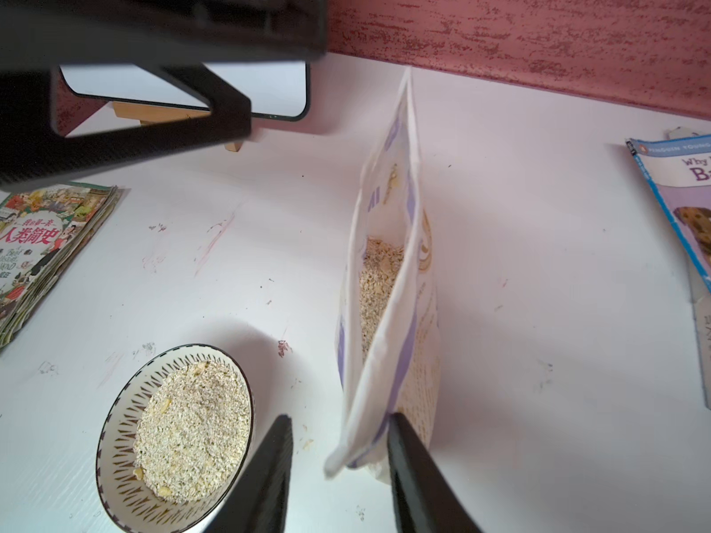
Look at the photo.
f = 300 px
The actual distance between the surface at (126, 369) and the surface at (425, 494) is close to 13 in.
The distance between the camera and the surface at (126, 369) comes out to 11 in.
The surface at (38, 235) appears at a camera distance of 14 in.
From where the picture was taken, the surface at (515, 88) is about 18 in away.
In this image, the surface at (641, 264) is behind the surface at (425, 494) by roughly 10 in.
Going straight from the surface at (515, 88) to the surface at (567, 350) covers 14 in.
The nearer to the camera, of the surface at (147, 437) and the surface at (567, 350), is the surface at (147, 437).
